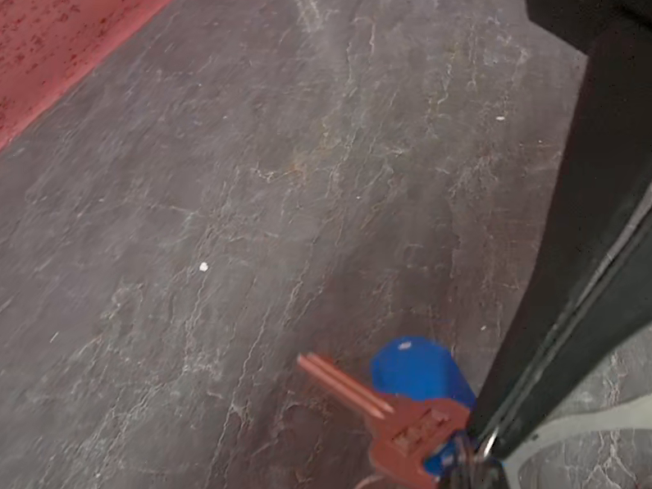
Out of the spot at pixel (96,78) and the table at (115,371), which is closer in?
the table at (115,371)
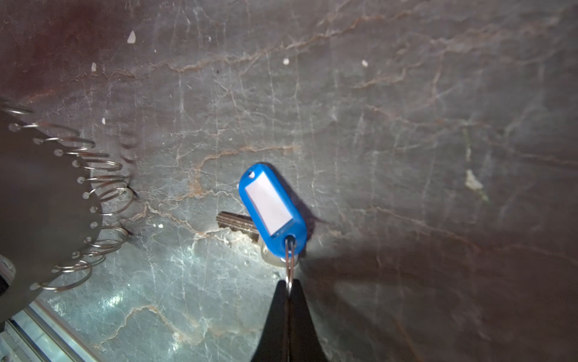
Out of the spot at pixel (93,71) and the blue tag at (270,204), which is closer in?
the blue tag at (270,204)
